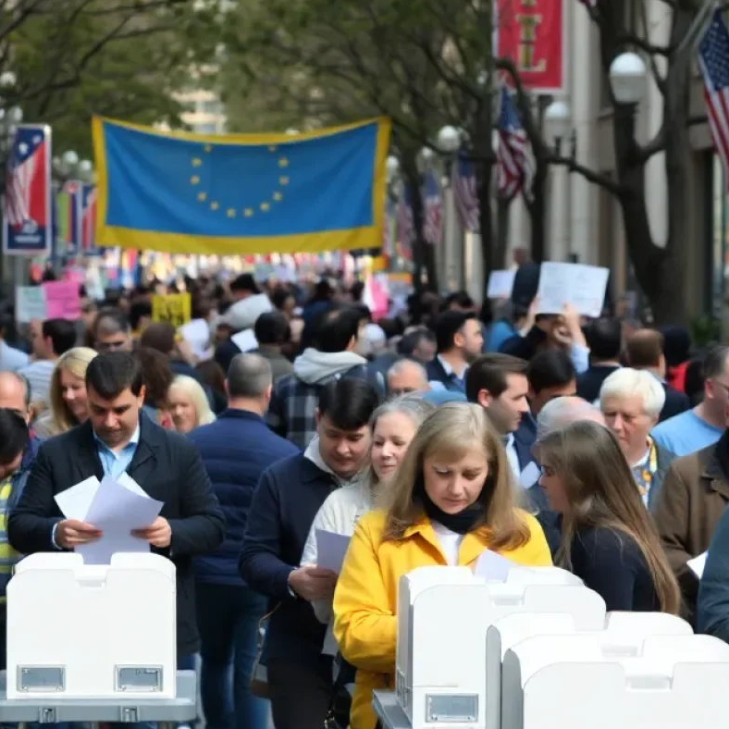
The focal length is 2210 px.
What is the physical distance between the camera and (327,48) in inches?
1794

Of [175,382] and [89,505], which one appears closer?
[89,505]

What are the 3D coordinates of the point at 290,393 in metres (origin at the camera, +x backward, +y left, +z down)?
(-13.03, 0.43, 0.17)

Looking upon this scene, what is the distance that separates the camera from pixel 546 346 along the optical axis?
1463 cm

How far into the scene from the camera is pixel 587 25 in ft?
154

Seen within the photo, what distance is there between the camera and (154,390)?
11.9 meters

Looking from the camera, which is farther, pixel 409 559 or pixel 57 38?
pixel 57 38

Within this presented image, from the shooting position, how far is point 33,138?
93.9 ft

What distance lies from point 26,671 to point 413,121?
46259 millimetres

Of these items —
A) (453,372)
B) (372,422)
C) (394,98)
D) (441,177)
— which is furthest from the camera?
(441,177)

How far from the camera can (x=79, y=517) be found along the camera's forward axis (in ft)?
26.5

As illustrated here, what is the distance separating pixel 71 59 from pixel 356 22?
19.1 feet

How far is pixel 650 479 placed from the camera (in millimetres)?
9471

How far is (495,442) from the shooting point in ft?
22.0

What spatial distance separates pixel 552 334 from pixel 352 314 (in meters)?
1.70

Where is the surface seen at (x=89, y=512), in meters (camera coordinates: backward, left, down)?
(-7.97, 0.99, 0.53)

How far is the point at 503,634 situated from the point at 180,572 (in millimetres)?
3921

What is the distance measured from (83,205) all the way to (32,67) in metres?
27.6

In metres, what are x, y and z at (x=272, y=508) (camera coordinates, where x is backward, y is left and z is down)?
(-8.32, 0.35, 0.54)

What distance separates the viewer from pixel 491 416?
33.6ft

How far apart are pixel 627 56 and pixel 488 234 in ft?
53.9

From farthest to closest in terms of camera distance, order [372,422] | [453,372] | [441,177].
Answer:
[441,177]
[453,372]
[372,422]
